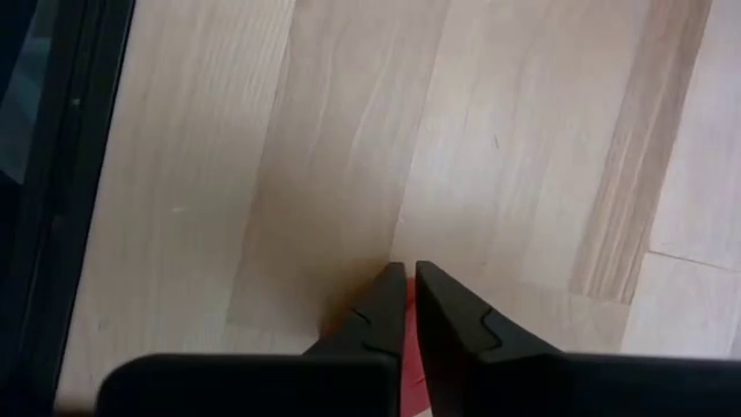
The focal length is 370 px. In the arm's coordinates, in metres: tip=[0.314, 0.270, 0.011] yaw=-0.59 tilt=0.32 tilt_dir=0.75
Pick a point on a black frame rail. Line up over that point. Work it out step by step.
Black frame rail: at (48, 174)
Where the gripper would land: (401, 265)
Offset right in the picture: about -0.102 m
Offset up in the picture: about 0.029 m
Picture right, in the arm's axes = (cos(yaw), sin(yaw)) = (cos(-0.59), sin(-0.59)) = (0.831, -0.556)
Picture up, in the arm's axes = (-sin(yaw), cos(yaw)) = (0.556, 0.831)
Move = offset right * picture right + offset up * picture up = -0.102 * (0.831, -0.556) + 0.029 * (0.556, 0.831) = (-0.069, 0.081) m
New position = tip + move = (0.314, 0.270) + (-0.069, 0.081) = (0.245, 0.351) m
Length of the move = sqrt((-0.069)^2 + 0.081^2) = 0.106 m
Lined up before moving (within 0.02 m)? 0.106 >= 0.02, so no
